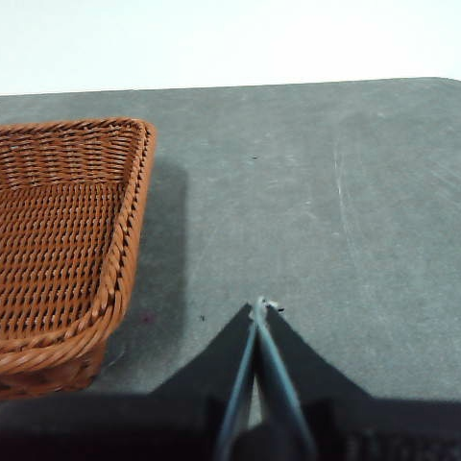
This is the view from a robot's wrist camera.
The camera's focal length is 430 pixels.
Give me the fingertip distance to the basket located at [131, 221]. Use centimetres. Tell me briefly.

15.5 centimeters away.

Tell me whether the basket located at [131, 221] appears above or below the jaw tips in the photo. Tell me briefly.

The basket located at [131, 221] appears above the jaw tips in the photo.

